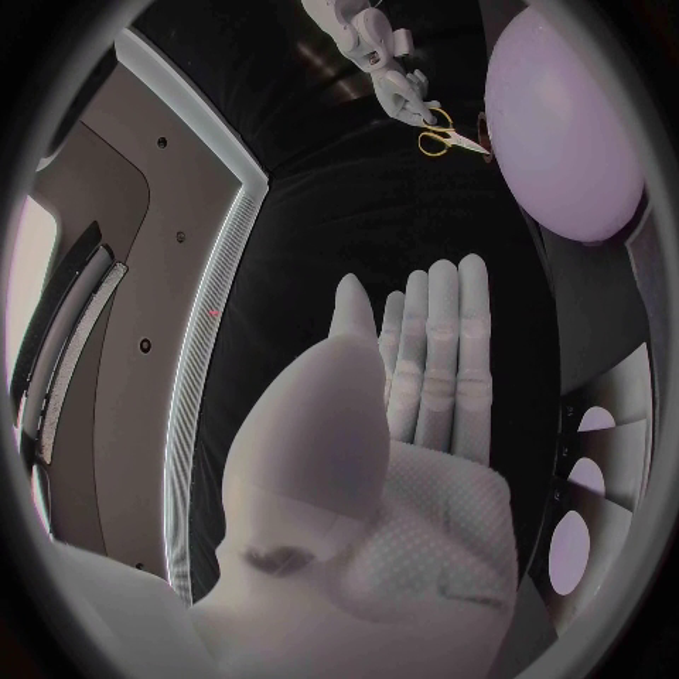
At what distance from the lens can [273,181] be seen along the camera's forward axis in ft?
4.97

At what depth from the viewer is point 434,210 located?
2.304 ft

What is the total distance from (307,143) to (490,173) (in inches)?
50.02

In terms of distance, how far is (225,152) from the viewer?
1079 millimetres

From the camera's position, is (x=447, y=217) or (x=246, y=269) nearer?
(x=447, y=217)

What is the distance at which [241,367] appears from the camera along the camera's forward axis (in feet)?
3.41

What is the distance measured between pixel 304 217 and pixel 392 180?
56.4 centimetres

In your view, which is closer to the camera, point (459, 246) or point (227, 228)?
point (459, 246)

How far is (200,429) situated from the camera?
1153mm

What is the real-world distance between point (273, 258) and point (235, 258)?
1.541ft

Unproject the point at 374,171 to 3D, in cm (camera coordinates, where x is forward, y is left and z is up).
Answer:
(92.6, -18.5, 76.6)

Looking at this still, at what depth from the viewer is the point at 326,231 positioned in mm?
978

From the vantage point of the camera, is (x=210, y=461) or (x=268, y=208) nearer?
(x=210, y=461)

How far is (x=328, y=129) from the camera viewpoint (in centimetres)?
106.5

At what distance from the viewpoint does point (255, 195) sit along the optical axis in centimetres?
141.8

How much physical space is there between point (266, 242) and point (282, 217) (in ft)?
0.61

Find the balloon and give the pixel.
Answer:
(566, 119)

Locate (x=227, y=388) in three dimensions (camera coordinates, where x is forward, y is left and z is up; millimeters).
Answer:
(1063, 719, -243)
